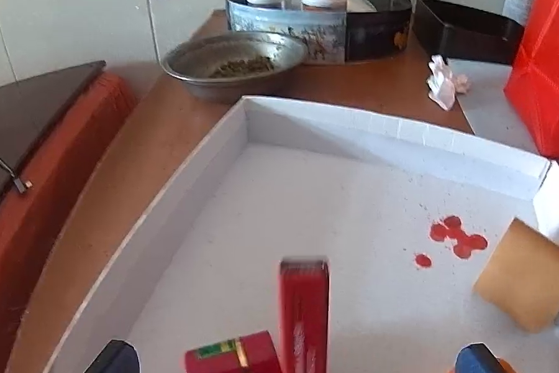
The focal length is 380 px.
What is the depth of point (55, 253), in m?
0.23
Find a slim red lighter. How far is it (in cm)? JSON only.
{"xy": [299, 371], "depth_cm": 14.7}
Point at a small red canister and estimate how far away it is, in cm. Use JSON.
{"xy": [223, 371], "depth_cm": 15.3}
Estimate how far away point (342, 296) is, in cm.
21.1
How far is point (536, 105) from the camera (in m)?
0.31
